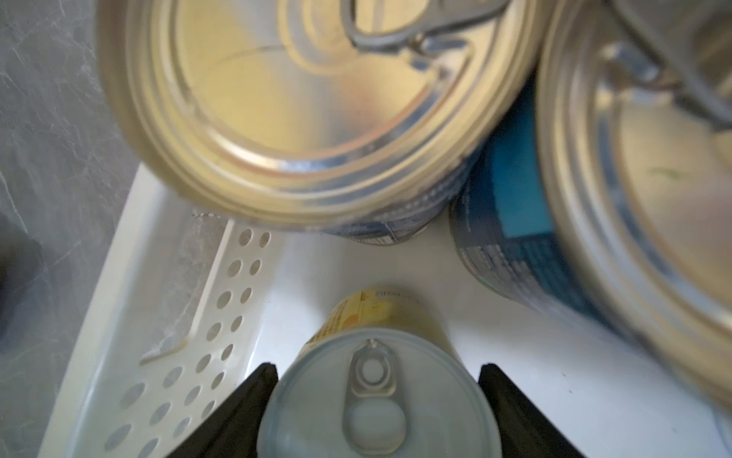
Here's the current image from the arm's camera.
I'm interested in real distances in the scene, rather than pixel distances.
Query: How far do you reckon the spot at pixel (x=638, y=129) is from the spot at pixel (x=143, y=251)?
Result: 13.0 cm
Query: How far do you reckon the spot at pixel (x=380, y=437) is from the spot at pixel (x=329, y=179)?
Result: 6.5 cm
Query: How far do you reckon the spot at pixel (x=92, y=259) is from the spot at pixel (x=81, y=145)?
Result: 8.2 cm
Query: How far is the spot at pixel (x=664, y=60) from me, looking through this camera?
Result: 3.9 cm
